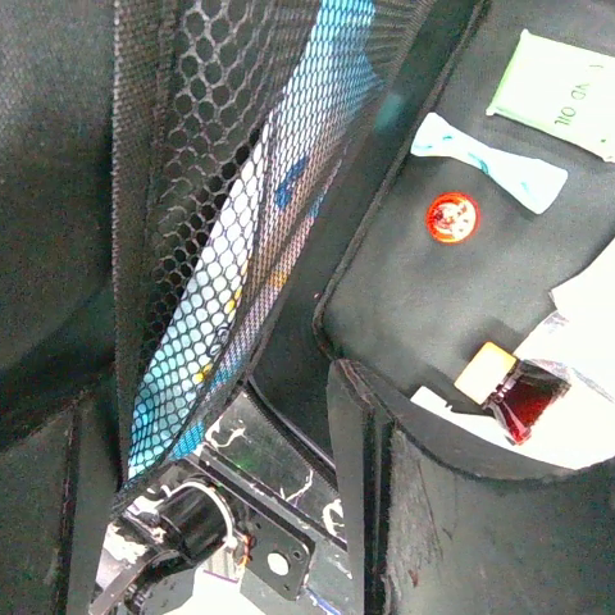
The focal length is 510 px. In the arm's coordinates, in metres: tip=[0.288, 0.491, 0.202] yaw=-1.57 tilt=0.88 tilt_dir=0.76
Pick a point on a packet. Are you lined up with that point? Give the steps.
Packet: pixel (592, 99)
Where the gripper would land, going straight down: (438, 275)
Error right in the picture ≈ 0.061 m
Error up in the picture ≈ 0.087 m
Picture right, in the arm's axes = (cos(yaw), sin(yaw)) = (cos(-1.57), sin(-1.57)) = (0.001, -1.000)
Picture up, in the arm's axes = (-sin(yaw), cos(yaw)) = (1.000, 0.001)
Move = error right × picture right + error up × picture up = 0.061 × (0.001, -1.000) + 0.087 × (1.000, 0.001) = (0.087, -0.061) m
New position = tip + move = (0.288, 0.491) + (0.087, -0.061) = (0.375, 0.430) m
Distance to move = √(0.087² + (-0.061)²) = 0.106 m
Lined up (within 0.02 m)? 0.106 ≥ 0.02, so no
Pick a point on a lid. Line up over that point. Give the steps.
Lid: pixel (492, 364)
Where the gripper would land, going straight down: (438, 275)
Error right in the picture ≈ 0.041 m
Error up in the picture ≈ -0.032 m
Picture right, in the arm's axes = (cos(yaw), sin(yaw)) = (cos(-1.57), sin(-1.57)) = (0.001, -1.000)
Picture up, in the arm's axes = (-sin(yaw), cos(yaw)) = (1.000, 0.001)
Move = error right × picture right + error up × picture up = 0.041 × (0.001, -1.000) + (-0.032) × (1.000, 0.001) = (-0.032, -0.041) m
New position = tip + move = (0.288, 0.491) + (-0.032, -0.041) = (0.256, 0.450) m
Distance to move = √((-0.032)² + (-0.041)²) = 0.052 m
Lined up before moving (within 0.02 m)? 0.052 ≥ 0.02, so no
